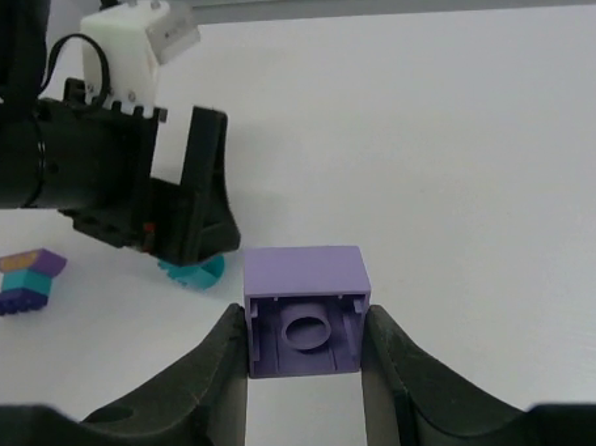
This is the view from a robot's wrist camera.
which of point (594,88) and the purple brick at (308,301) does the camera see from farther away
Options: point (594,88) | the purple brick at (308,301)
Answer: point (594,88)
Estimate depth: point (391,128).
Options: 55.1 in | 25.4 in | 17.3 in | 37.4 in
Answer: 17.3 in
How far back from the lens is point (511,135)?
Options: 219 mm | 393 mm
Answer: 393 mm
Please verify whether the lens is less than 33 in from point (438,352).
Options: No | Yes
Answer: Yes
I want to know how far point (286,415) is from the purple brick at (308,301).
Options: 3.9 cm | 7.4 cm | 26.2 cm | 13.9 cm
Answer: 26.2 cm
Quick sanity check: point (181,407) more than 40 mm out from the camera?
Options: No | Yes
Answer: Yes
